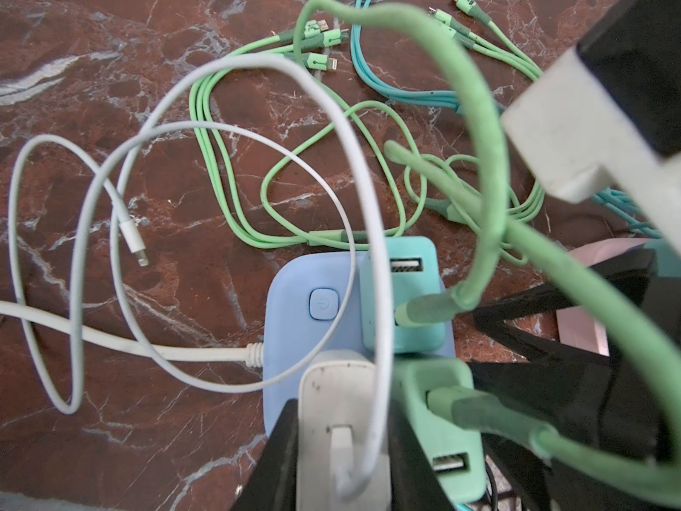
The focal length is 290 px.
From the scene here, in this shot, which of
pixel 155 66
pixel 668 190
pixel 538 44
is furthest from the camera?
pixel 538 44

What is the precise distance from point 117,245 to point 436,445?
0.644 feet

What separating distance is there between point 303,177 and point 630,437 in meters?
0.18

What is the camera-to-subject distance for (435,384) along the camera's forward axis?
0.09m

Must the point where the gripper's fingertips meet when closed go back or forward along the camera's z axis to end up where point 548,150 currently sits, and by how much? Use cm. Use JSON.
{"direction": "back", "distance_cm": 2.4}

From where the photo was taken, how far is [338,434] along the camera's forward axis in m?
0.08

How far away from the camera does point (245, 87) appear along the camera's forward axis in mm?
208

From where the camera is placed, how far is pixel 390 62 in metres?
0.22

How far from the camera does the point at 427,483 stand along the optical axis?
6.2cm

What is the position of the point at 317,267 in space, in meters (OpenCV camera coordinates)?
(-0.012, 0.006, 0.149)

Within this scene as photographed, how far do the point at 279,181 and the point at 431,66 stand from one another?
151 mm

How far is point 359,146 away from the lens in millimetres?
204

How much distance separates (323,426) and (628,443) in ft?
0.23

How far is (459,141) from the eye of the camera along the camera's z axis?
0.697ft

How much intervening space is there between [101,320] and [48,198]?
3.19 inches

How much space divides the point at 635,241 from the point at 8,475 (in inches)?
14.41

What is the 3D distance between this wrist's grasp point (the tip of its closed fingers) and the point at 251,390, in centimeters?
8.9

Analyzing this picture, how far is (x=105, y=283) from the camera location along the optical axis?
172 millimetres

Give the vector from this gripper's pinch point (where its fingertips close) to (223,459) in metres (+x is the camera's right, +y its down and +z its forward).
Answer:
(-0.065, 0.053, 0.062)

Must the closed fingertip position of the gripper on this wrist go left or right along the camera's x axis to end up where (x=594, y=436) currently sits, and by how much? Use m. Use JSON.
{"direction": "right", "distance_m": 0.057}

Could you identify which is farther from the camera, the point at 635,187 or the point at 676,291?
the point at 676,291

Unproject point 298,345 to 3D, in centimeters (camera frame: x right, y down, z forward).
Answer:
(-2.0, 4.0, 13.6)

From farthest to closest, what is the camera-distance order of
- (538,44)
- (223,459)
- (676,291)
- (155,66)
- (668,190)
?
(538,44) > (155,66) > (223,459) > (676,291) > (668,190)

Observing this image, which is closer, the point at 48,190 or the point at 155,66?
the point at 48,190

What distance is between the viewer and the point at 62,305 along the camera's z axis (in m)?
0.17

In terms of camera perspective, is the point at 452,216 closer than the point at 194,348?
No

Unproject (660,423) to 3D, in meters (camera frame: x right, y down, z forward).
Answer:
(0.068, 0.034, 0.059)
